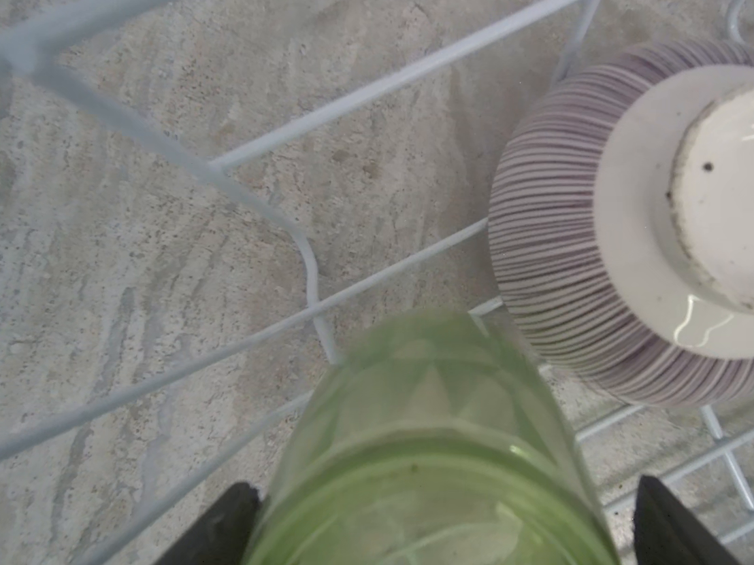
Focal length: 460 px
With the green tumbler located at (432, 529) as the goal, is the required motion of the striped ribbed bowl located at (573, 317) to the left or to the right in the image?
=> left
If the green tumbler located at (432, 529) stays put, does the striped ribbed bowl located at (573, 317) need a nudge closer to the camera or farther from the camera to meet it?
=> closer
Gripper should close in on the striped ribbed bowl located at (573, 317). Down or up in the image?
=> up
